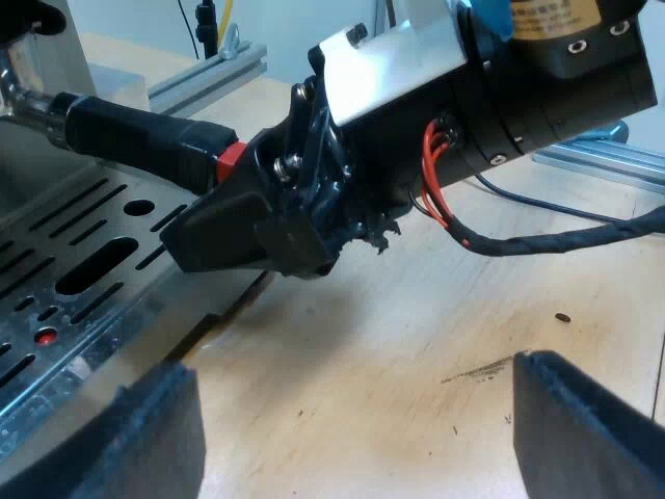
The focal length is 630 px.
**In three-dimensional space, how far apart are pixel x=299, y=282 and pixel x=311, y=423? (Unit: m)**
0.12 m

**Where in the image can you see a wooden table? It may not be in the frame, in which case answer 'None'.**
x=416, y=343

